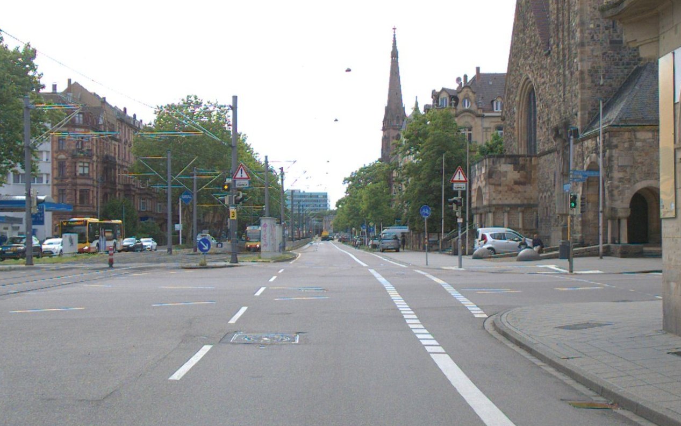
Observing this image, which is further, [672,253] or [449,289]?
[449,289]

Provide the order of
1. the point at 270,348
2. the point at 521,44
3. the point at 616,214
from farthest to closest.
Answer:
the point at 521,44 → the point at 616,214 → the point at 270,348

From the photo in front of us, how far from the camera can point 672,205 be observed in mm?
12319

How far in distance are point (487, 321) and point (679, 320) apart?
427cm

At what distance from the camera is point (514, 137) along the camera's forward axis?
7023 centimetres

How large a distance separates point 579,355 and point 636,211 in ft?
147

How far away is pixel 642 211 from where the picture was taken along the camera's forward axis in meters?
53.3

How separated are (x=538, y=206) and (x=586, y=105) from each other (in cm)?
1162

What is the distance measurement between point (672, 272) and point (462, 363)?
11.8 ft

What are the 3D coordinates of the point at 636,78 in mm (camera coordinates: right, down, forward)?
(16714, -7252, 49187)

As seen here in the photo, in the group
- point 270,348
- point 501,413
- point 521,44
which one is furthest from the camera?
point 521,44

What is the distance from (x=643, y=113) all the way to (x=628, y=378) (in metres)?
40.6

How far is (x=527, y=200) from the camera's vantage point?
2474 inches

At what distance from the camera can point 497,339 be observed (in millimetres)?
13378

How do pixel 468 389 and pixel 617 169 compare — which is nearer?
pixel 468 389

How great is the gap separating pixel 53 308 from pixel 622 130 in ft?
121

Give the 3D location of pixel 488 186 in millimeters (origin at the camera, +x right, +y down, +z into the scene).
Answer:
(10675, -1830, 62821)

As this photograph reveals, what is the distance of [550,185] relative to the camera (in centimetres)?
5931

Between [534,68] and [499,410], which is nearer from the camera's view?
[499,410]

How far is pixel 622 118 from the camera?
47417 millimetres

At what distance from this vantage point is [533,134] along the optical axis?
219 feet

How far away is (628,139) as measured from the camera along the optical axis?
47.2 meters

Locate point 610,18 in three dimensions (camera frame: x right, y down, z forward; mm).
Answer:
(4159, -2850, 13444)
